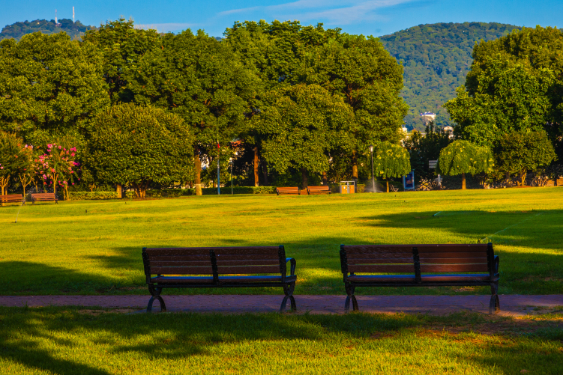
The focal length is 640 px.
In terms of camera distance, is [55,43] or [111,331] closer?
[111,331]

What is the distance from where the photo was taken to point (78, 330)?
8274 millimetres

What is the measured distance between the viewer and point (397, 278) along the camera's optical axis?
894cm

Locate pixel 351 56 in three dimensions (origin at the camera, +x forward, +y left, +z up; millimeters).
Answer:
(64533, -7200, 13407)

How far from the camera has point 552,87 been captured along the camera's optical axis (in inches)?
2627

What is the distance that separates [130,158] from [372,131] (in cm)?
2373

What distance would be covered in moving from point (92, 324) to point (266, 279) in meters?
2.42

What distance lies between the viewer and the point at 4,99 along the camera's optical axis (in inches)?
2347

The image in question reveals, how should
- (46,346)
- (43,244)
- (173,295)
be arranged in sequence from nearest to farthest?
(46,346) < (173,295) < (43,244)

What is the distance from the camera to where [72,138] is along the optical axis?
59.6 meters

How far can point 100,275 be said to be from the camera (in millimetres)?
13735

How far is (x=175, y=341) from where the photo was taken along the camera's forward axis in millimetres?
7450

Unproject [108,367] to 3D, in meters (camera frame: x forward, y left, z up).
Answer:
(6.56, 1.73, -1.80)

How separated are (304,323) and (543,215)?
19.9 metres

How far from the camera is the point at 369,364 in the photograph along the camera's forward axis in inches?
245

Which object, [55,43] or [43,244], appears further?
[55,43]

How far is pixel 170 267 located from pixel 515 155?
2345 inches

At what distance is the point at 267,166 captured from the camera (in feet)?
235

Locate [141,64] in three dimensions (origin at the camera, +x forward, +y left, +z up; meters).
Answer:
(63.71, 13.84, 12.18)

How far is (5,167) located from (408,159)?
36.3 m

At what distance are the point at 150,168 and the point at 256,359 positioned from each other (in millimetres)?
50163

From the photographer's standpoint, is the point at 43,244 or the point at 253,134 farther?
the point at 253,134

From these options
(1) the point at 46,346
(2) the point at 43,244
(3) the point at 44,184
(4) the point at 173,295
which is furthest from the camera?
(3) the point at 44,184
